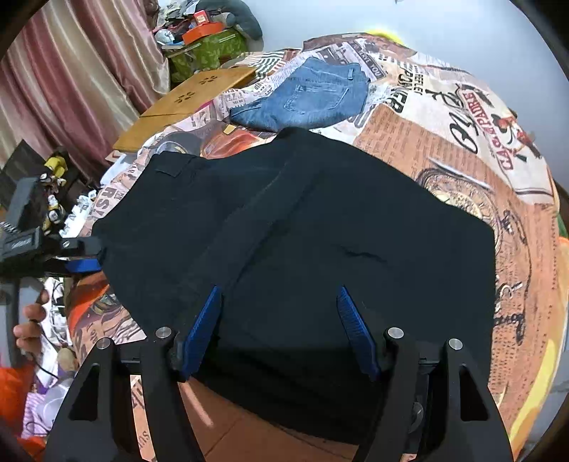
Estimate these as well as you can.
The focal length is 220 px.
> Depth estimate for the spot at pixel (284, 230), please. (in centimeters)
15.2cm.
> From this vantage point, how far off is the spot at (343, 391) (centimeters)?
8.9cm.
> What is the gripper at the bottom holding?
The gripper at the bottom doesn't appear to be holding anything.
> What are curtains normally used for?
Covering windows and blocking light
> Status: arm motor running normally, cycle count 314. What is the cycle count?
The cycle count is 314.
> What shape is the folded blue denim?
The folded blue denim is roughly rectangular.
